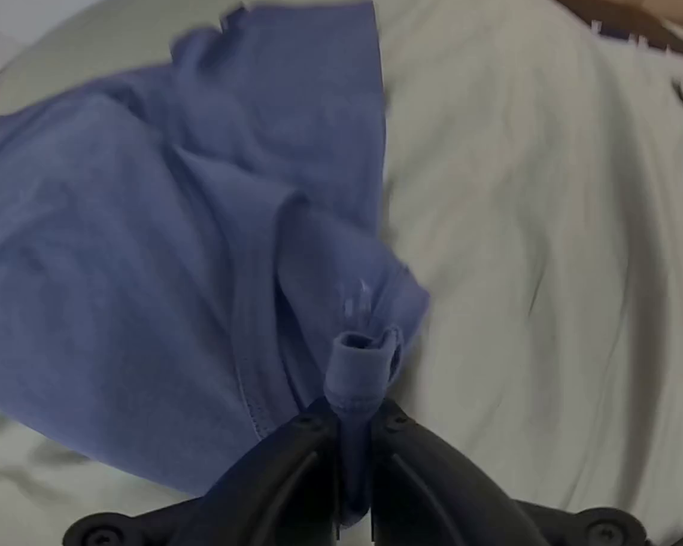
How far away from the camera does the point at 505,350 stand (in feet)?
0.469

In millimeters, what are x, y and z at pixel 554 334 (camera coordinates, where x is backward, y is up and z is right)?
(-144, -31, 103)

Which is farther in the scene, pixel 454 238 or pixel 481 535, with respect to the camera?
pixel 454 238

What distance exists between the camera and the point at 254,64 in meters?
0.230

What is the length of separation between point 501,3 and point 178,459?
48.5 cm

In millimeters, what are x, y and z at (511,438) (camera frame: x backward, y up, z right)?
(-130, -75, 76)

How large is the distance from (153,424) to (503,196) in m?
0.215

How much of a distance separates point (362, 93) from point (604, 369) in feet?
0.721

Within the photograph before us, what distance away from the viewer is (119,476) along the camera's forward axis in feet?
0.444

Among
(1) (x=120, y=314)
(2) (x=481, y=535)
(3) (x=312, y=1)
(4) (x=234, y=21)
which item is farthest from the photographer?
(3) (x=312, y=1)

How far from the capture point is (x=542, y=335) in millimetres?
144

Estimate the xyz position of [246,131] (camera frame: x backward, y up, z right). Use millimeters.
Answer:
(-201, 90, -62)

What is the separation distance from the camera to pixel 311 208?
0.552 feet

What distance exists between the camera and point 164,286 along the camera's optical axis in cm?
16.1

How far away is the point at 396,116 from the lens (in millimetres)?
198

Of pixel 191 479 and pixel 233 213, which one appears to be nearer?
pixel 191 479

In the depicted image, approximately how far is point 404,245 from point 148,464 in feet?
0.549

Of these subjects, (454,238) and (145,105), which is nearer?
(454,238)

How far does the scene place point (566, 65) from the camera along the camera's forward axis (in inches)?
8.45

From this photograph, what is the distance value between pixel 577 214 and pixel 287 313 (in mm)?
168

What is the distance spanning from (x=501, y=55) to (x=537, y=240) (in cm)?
17.6

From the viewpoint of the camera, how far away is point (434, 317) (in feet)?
0.486

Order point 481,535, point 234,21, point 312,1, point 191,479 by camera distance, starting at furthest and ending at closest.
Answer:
point 312,1
point 234,21
point 191,479
point 481,535
